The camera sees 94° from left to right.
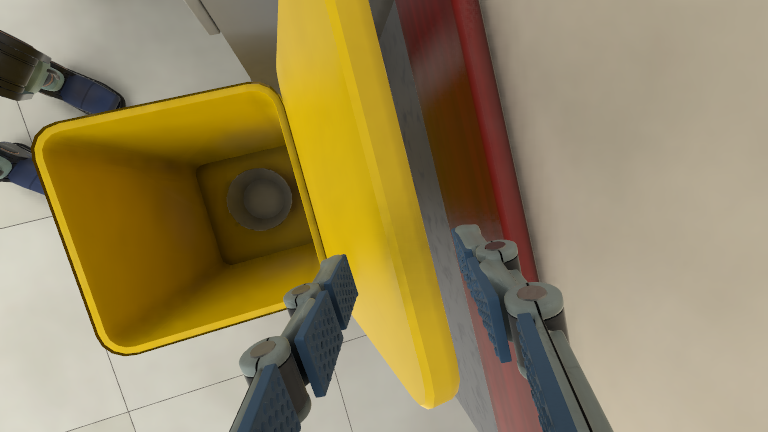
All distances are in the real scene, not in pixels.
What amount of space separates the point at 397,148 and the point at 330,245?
26.8cm

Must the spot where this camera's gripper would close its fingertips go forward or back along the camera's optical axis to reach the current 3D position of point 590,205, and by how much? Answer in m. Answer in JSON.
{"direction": "forward", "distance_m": 0.048}

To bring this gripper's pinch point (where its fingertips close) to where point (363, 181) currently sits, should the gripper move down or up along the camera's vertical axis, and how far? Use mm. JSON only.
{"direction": "up", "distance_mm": 50}

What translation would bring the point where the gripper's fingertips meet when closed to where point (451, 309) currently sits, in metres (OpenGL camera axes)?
(0.101, -0.122, -0.419)

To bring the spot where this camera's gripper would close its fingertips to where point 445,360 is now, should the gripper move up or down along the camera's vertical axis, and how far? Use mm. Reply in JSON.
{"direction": "down", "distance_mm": 53}

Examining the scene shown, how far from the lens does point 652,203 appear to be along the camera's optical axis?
0.174 m

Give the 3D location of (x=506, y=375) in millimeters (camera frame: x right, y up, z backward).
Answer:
(123, -161, -364)

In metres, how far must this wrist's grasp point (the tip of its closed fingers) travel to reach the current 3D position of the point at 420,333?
0.051

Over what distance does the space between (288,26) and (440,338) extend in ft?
0.892

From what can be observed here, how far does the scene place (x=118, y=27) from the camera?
3.250 feet

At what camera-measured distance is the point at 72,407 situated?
103.4 centimetres

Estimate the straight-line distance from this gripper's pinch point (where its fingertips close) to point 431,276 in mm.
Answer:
41

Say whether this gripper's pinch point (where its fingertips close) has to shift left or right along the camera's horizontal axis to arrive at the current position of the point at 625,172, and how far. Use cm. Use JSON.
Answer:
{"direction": "right", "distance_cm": 11.4}

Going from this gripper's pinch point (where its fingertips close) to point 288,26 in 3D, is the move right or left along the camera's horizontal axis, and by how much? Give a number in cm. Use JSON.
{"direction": "left", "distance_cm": 8.9}

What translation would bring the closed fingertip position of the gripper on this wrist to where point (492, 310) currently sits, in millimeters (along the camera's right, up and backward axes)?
(25, 1, 56)

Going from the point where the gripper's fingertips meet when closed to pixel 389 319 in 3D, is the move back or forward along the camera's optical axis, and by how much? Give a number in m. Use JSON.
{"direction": "forward", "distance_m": 0.079}

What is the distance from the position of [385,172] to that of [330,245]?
265 millimetres

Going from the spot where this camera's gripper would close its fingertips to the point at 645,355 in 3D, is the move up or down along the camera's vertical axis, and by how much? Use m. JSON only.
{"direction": "down", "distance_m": 0.049}

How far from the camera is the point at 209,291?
2.422 ft

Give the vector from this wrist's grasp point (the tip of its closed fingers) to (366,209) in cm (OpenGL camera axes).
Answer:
(-2.0, 3.4, -5.5)
